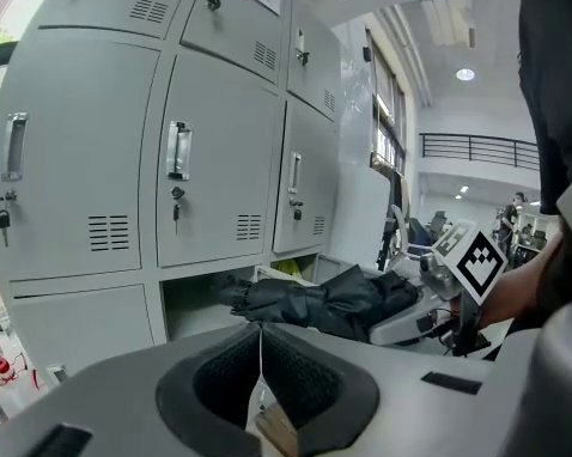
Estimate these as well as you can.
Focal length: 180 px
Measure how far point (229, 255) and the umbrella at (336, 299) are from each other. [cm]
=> Looks like 27.9 cm.
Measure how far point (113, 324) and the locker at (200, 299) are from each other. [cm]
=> Looks like 38.9 cm.
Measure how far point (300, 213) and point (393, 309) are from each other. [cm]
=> Looks like 32.3 cm.
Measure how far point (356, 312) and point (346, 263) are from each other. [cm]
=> Looks like 43.7 cm.
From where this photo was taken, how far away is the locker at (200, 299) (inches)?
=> About 23.7 in from the camera.
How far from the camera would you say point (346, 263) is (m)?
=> Depth: 0.610 m.
